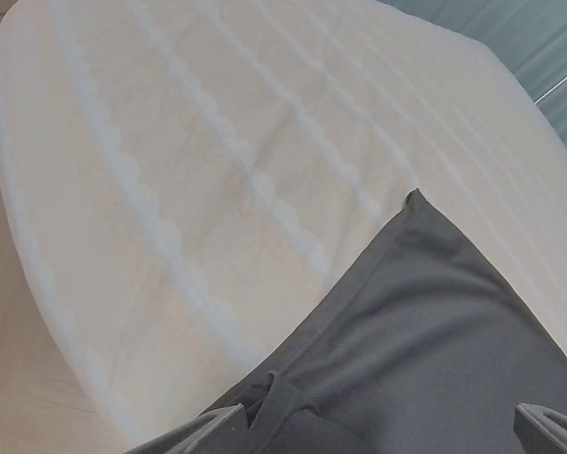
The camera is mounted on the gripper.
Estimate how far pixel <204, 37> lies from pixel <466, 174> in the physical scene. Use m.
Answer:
0.347 meters
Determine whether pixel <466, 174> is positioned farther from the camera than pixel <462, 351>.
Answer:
yes
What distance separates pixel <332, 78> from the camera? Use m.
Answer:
0.324 meters
